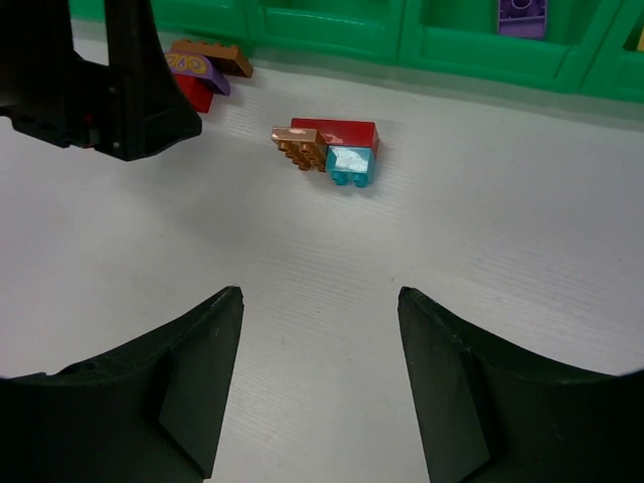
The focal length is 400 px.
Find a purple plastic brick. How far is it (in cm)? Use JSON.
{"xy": [521, 17], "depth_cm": 27.3}
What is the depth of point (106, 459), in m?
0.06
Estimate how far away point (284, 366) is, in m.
0.31
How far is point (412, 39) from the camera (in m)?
0.27
